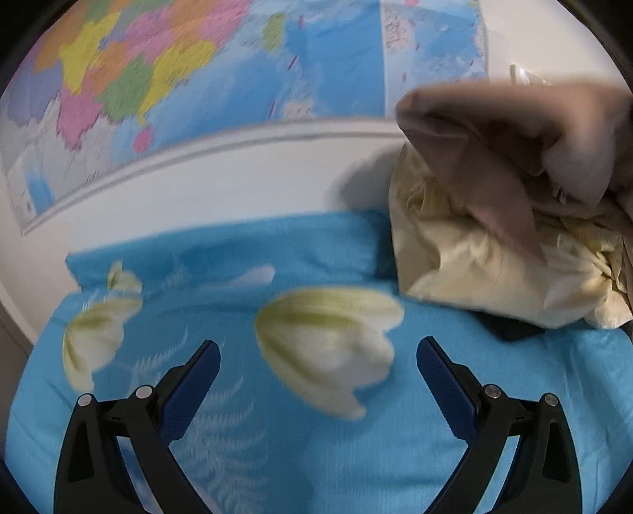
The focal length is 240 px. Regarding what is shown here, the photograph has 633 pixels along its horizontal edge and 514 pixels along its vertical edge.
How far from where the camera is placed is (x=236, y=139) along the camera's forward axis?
0.743 ft

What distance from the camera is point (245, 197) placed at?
0.866 ft

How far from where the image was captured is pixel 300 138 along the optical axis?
227 millimetres

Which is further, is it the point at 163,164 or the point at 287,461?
the point at 163,164

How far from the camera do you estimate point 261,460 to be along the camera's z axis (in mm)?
127

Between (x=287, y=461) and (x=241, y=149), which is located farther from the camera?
(x=241, y=149)

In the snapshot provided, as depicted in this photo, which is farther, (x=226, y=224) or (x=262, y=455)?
(x=226, y=224)

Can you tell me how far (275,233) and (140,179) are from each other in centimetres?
20.3

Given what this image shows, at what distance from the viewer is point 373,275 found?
0.872ft

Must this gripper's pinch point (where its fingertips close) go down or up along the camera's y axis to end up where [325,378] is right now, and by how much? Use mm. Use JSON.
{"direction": "down", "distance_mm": 48}

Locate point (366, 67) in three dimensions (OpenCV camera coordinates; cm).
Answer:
(5.1, -20.3, 17.5)

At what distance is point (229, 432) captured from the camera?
0.14 m

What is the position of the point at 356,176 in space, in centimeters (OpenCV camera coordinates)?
(4.4, -10.2, 24.9)

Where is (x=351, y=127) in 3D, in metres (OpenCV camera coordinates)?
(0.037, -0.147, 0.218)

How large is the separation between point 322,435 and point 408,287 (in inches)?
5.45

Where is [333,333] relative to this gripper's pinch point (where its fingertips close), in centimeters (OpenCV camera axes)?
(1.6, 1.9, 7.6)

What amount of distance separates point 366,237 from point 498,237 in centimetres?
15.0

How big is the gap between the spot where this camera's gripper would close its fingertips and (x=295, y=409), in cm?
7.4

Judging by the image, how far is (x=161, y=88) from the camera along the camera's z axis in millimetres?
178

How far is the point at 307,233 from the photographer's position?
0.893ft

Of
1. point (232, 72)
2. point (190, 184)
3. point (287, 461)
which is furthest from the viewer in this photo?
point (190, 184)

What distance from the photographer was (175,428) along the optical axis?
61 millimetres

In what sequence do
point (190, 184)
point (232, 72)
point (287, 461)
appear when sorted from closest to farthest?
point (287, 461), point (232, 72), point (190, 184)

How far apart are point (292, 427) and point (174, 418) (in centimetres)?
10.9

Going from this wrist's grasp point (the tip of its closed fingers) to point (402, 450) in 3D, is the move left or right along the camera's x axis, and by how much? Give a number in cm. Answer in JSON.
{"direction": "right", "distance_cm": 6.0}

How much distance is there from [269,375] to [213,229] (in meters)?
0.19

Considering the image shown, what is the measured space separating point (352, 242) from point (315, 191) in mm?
70
